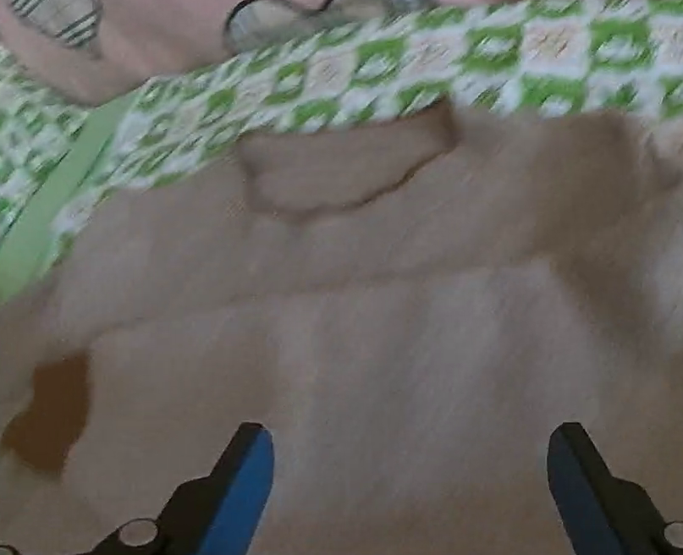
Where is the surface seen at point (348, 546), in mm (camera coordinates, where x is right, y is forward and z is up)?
(0, 171, -97)

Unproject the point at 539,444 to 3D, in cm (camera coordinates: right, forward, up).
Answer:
(6.7, 16.3, -5.7)

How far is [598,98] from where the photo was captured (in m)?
0.247

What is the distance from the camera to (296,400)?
21.8cm

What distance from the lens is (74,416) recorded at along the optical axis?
0.894 feet

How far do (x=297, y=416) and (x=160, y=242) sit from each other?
0.517ft

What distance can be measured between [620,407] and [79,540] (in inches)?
10.10

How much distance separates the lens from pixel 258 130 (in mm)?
340

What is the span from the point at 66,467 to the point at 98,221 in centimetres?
16.3

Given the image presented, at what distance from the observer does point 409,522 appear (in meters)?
0.167

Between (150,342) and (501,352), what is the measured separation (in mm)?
187

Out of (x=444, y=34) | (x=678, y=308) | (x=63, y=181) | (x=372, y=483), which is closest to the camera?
(x=678, y=308)

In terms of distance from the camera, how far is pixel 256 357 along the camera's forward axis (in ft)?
0.787

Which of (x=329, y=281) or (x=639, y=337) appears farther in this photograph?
(x=329, y=281)

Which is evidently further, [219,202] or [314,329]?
[219,202]

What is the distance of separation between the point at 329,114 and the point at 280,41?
5.15 inches

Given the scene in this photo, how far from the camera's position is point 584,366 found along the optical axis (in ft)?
0.559

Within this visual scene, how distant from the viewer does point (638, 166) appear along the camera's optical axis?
0.183m

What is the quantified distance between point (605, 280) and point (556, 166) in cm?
6.4

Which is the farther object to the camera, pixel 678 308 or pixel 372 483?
pixel 372 483

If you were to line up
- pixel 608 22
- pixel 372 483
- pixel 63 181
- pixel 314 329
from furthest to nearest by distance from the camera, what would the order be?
pixel 63 181
pixel 608 22
pixel 314 329
pixel 372 483

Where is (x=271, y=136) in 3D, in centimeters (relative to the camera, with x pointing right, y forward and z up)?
(-4.8, 33.7, 9.3)

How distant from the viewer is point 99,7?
0.455 metres
